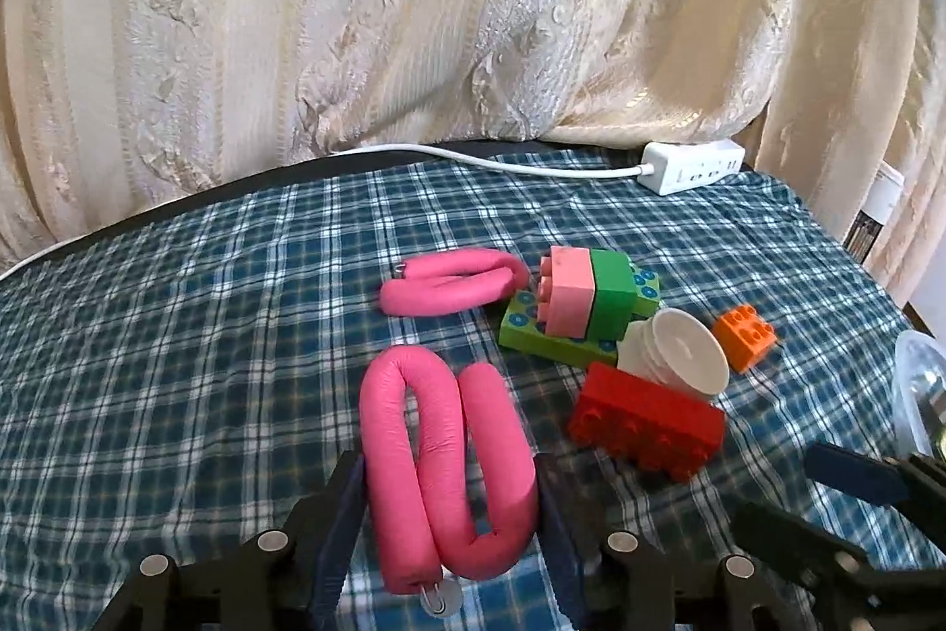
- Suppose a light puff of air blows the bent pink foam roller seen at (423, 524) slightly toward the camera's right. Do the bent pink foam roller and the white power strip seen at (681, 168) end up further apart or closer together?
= closer together
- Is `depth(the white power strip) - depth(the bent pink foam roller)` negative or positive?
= positive
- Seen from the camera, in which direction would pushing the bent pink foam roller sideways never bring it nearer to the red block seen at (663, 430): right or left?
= left
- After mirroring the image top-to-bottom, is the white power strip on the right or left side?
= right
